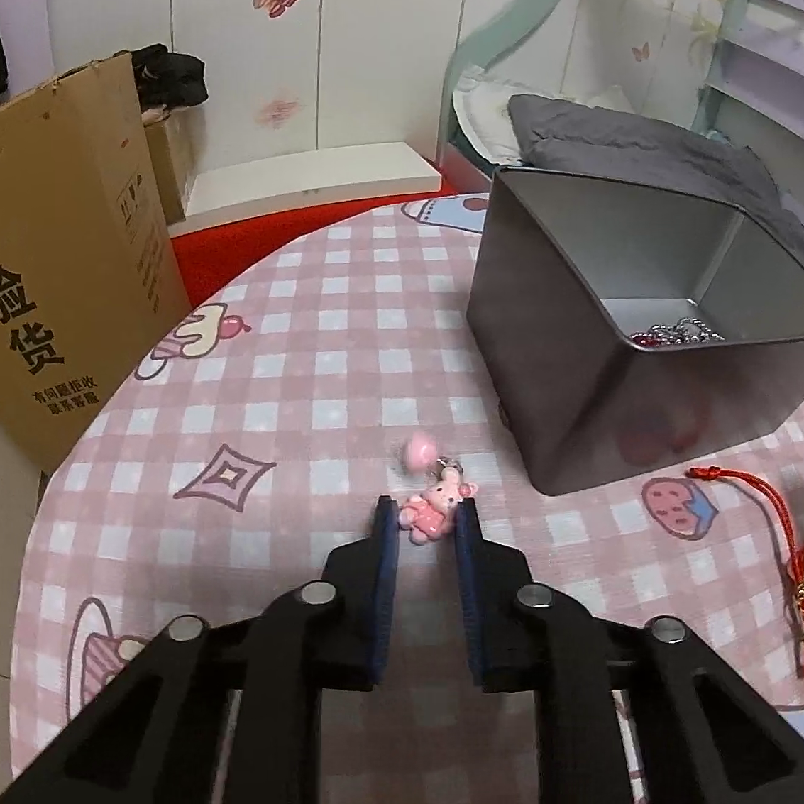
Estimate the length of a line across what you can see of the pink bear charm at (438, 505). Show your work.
True span ≈ 2.3 cm
Edges: (410, 531), (466, 482)
Apparent span = sqrt((466 - 410)^2 + (531 - 482)^2) = 74 px
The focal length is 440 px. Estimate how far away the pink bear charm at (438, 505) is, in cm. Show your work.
Distance from the camera = focal length * true span / apparent span = 440 * 2.3 / 74 = 13.7 cm
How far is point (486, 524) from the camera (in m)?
0.129
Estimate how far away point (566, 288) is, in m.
0.105
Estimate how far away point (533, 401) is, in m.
0.132
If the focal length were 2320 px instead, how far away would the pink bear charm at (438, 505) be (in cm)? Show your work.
Distance from the camera = focal length * true span / apparent span = 2320 * 2.3 / 74 = 72.1 cm
